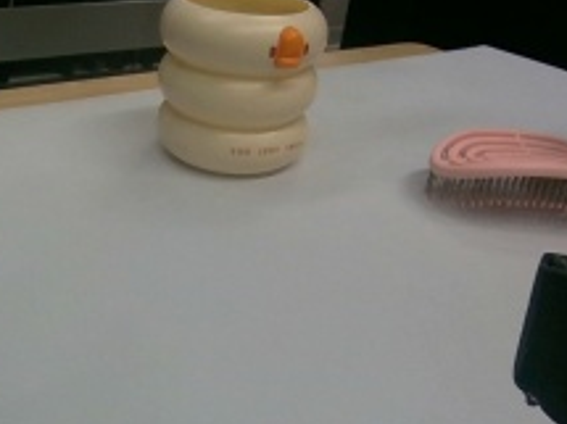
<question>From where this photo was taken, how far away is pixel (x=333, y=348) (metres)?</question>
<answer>Approx. 0.250m</answer>
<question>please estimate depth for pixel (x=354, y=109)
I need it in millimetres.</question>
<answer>Approx. 510mm</answer>
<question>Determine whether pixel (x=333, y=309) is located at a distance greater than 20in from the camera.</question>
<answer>No</answer>
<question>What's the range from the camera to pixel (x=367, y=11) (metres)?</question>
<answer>Approx. 1.631m</answer>
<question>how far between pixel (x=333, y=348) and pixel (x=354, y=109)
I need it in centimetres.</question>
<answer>Approx. 30.0cm</answer>
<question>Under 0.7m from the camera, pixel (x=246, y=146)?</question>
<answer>Yes</answer>
